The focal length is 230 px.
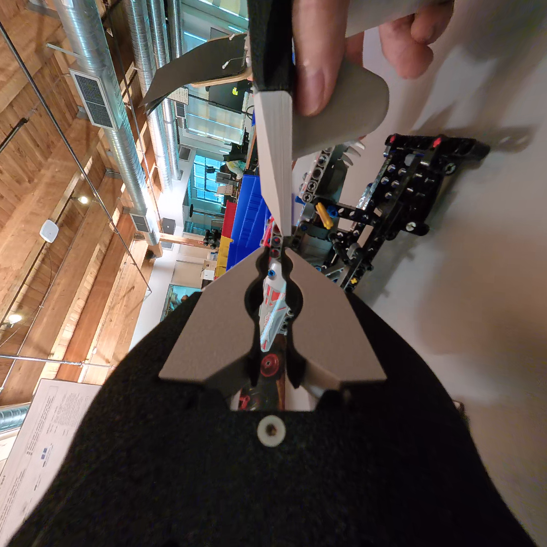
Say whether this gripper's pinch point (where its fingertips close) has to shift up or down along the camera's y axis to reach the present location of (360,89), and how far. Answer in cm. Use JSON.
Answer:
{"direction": "up", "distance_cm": 6.6}

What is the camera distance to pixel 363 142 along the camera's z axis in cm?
23.3

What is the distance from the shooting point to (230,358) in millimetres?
69

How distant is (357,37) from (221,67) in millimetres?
964

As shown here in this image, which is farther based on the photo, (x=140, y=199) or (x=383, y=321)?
(x=140, y=199)

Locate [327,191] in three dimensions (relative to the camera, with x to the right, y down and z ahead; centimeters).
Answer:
(3.5, -5.4, 15.0)

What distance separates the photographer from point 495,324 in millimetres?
101

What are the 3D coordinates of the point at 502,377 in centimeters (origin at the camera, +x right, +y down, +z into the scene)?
(9.5, 4.3, 9.6)

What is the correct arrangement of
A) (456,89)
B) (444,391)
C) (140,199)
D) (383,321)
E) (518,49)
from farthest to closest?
1. (140,199)
2. (456,89)
3. (518,49)
4. (383,321)
5. (444,391)

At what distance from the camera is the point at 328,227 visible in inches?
5.29

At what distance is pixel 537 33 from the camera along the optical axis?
0.336ft

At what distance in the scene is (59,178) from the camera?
329.3cm

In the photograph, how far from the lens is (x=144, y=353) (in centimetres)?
7.1

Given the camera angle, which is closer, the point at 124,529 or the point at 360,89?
the point at 124,529

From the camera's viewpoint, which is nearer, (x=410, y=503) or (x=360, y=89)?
(x=410, y=503)

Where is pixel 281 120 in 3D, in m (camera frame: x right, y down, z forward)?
(0.003, -0.064, 0.095)

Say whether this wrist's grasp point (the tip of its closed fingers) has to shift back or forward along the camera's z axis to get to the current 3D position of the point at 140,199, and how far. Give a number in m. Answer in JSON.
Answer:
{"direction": "forward", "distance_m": 4.721}

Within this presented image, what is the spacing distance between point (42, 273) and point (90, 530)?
5065 mm

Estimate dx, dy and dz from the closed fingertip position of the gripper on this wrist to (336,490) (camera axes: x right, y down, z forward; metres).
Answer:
(0.012, 0.054, -0.111)

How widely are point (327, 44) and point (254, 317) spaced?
0.555 ft

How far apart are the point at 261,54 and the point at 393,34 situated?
0.089 meters

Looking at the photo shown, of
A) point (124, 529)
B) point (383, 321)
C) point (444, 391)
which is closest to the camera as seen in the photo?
point (124, 529)

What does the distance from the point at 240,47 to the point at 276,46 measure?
1.094m

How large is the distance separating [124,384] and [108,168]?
6406 mm

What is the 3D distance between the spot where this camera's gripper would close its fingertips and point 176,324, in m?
0.086

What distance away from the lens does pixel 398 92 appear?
19.1cm

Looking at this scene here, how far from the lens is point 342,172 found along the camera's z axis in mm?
146
